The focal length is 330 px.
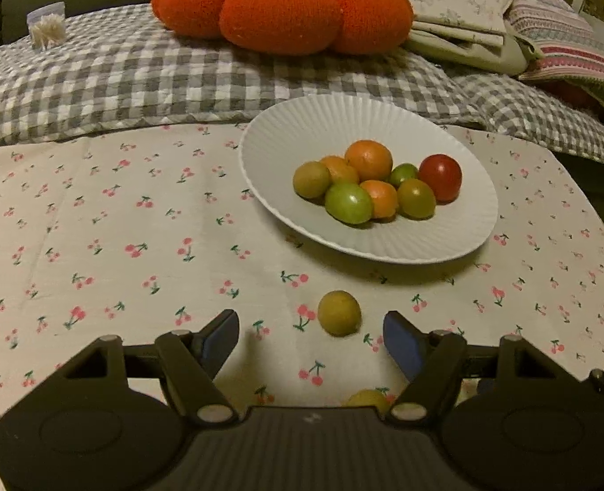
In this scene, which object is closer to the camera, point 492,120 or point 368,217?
point 368,217

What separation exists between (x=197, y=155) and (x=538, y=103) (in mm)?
564

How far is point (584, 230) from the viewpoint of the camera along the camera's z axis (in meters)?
0.287

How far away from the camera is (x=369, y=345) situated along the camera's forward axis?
0.192 metres

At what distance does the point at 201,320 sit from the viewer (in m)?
0.189

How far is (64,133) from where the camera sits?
28.1 cm

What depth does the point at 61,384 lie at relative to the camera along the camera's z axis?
0.059m

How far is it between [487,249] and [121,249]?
0.295 meters

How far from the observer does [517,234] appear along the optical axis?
0.272 m

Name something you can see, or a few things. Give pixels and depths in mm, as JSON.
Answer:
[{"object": "grey checked blanket", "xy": [117, 74], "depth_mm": 288}, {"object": "orange pumpkin cushion", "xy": [285, 3], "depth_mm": 267}, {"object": "white ribbed plate", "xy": [471, 216], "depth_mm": 235}]

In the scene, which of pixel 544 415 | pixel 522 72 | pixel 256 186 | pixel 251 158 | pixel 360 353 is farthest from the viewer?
pixel 522 72

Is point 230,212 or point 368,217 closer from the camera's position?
point 368,217

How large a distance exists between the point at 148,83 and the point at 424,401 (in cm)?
36.6

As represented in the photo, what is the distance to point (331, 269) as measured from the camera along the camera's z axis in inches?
8.84

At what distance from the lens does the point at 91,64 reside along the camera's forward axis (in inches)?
11.22

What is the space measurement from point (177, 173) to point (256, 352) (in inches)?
6.67

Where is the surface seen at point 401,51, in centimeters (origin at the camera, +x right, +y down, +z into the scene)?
(16.1, -31.8, 45.6)

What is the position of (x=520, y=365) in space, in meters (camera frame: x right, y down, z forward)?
(0.063, 0.035, 0.075)
